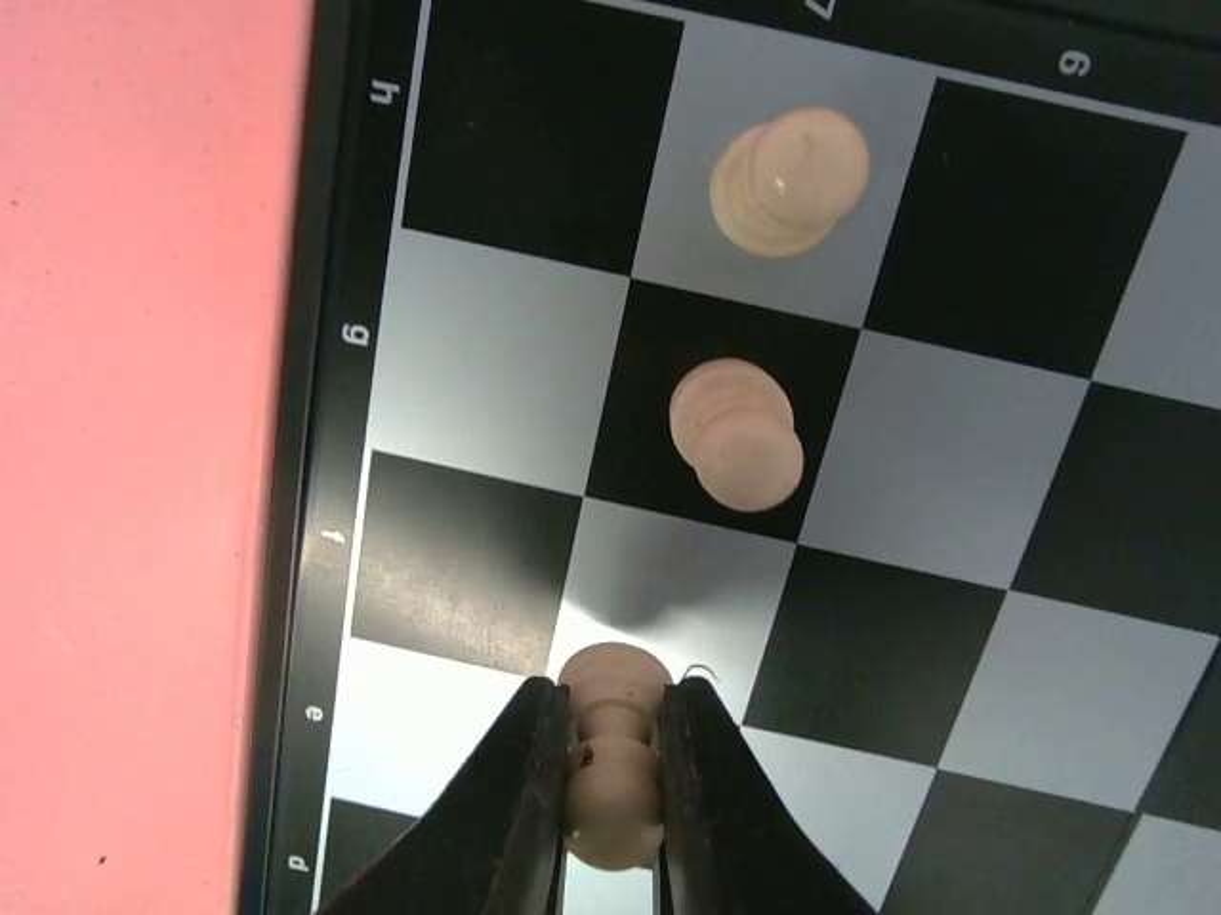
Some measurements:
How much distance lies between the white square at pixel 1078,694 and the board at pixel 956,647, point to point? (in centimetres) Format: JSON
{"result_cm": 2.0}
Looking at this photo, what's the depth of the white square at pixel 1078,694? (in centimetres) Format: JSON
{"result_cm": 11.2}
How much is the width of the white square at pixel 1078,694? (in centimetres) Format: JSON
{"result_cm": 3.2}
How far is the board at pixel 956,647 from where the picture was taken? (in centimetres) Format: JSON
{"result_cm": 11.1}
